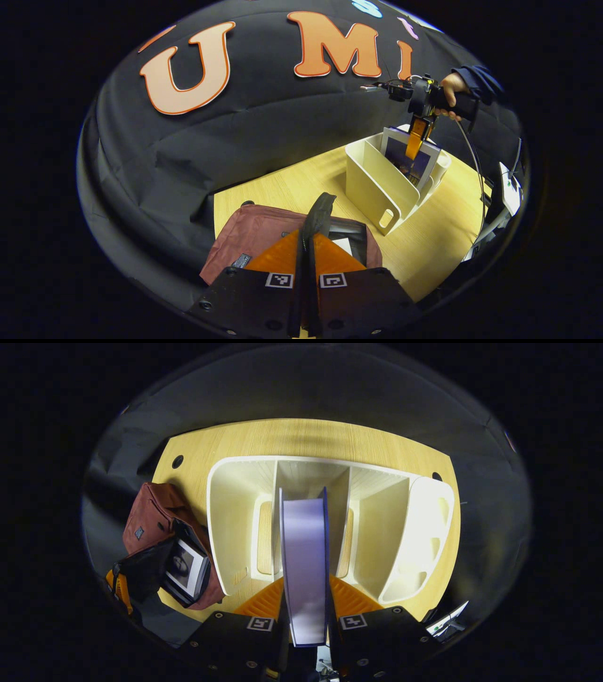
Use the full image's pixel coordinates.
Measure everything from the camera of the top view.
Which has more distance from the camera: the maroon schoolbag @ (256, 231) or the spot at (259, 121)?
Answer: spot at (259, 121)
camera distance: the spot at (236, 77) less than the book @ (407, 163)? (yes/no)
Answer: Yes
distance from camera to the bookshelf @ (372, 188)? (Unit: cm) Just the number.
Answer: 33.6
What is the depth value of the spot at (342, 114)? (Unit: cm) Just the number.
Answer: 51.9
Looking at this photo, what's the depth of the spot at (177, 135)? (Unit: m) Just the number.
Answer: 0.331
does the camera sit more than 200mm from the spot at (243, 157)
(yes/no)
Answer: Yes
